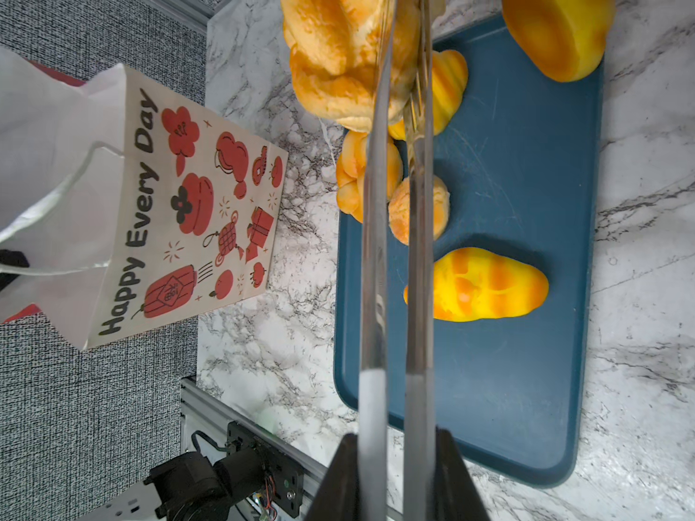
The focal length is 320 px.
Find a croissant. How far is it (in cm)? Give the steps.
Position in the image: (488, 284)
Endpoints: (490, 252), (491, 318)
Apparent size = √((491 − 490)² + (318 − 252)²) = 66 px
Physical size ≈ 5.2 cm
Depth = focal length × physical size / apparent size = 320 × 5.2 / 66 = 25.2 cm
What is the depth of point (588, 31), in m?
0.210
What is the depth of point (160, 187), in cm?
29.5
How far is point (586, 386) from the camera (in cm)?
25.3
